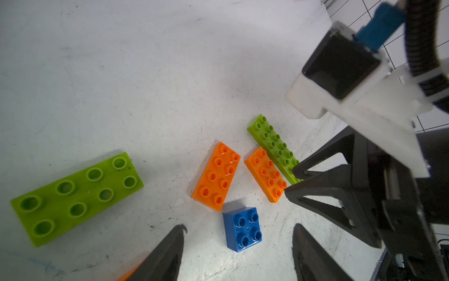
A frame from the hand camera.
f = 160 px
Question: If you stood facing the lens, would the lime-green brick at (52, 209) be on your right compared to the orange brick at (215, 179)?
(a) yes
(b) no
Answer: a

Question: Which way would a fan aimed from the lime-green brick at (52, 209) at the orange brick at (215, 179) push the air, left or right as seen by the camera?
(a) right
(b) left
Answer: a

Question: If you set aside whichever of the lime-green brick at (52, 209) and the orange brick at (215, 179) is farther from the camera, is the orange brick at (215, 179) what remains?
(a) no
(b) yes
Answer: a

